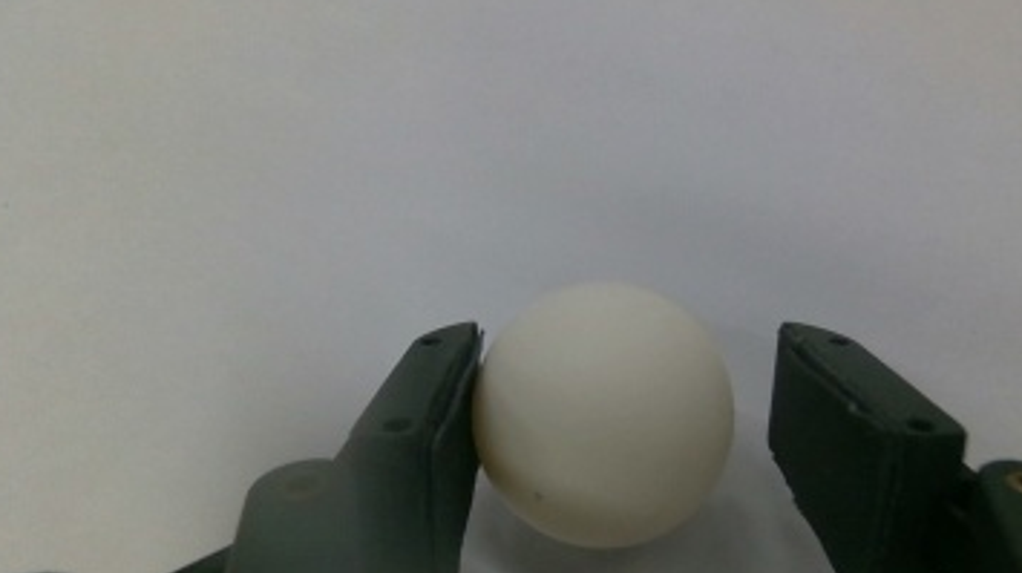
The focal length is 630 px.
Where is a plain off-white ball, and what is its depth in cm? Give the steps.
Location: (606, 395)
Edges: (473, 416), (732, 416)
Apparent span = 732 - 473 = 259 px
Actual span ~ 3.2 cm
Depth = focal length * actual span / apparent span = 630 * 3.2 / 259 = 7.8 cm
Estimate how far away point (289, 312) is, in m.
0.136
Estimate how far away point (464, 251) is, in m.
0.143
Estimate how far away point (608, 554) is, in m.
0.106
